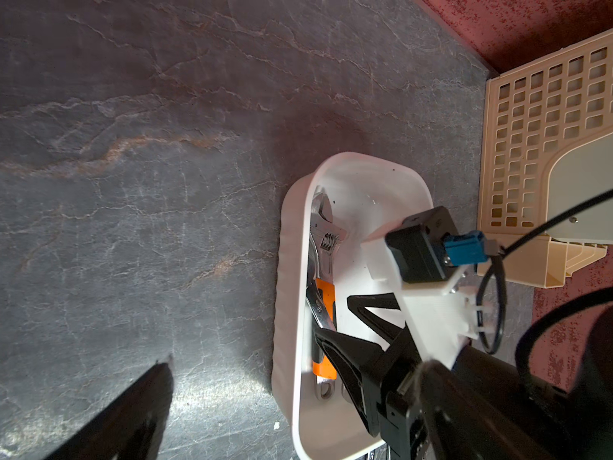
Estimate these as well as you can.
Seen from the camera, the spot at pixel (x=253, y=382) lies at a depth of 243mm.
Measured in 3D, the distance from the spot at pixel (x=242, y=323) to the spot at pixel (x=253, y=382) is 57mm.
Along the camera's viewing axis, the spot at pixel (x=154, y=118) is 192mm out.
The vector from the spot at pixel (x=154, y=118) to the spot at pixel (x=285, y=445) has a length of 310mm.
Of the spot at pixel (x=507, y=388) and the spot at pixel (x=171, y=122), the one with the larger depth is the spot at pixel (x=171, y=122).
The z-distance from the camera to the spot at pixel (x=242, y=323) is 235mm.
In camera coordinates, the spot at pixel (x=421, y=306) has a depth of 162mm.
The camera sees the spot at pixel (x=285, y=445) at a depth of 264mm.
